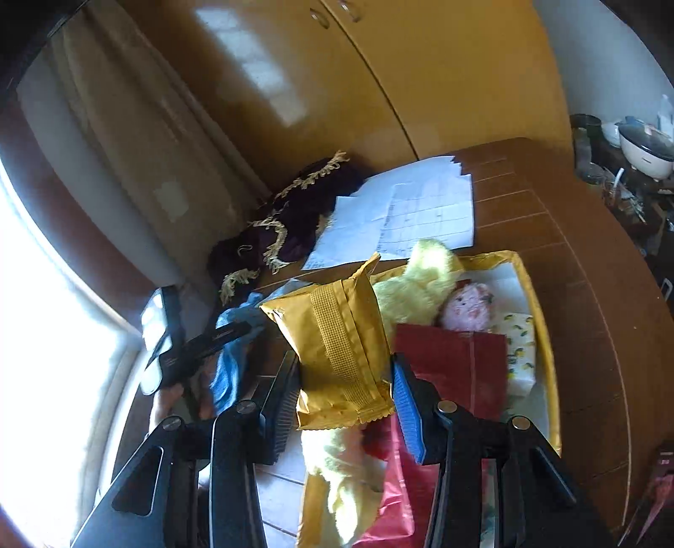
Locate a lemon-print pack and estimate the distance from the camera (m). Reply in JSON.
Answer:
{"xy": [518, 350], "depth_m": 0.158}

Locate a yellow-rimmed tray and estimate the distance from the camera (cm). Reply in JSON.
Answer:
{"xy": [544, 337], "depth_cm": 15.3}

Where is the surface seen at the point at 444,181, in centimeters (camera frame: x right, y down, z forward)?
(18.5, -20.1, 42.4)

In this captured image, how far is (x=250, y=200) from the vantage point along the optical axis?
64.7 cm

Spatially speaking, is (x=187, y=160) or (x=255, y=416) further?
(x=187, y=160)

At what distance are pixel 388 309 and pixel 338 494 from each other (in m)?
0.146

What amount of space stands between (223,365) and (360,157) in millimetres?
536

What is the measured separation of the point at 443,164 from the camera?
18.28 inches

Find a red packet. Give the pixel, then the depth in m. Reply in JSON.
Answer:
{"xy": [455, 371], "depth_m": 0.152}

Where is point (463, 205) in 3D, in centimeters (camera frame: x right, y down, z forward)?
(18.4, -13.1, 35.6)

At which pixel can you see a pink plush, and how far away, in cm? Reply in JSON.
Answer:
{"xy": [468, 312], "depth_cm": 18.6}

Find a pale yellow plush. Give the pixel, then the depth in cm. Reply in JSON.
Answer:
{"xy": [421, 283], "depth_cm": 21.1}

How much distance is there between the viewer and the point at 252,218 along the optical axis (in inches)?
23.77

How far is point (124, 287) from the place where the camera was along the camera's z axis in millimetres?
373

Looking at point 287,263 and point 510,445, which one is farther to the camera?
point 287,263

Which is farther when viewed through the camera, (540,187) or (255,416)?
(540,187)

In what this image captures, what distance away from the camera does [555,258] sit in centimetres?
22.3

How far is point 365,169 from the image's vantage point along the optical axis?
594mm

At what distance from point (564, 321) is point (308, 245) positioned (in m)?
0.428

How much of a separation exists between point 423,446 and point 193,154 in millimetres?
646

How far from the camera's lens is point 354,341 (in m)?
0.107

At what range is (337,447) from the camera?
153mm

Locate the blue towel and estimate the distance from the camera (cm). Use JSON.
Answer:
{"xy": [230, 363], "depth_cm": 31.9}
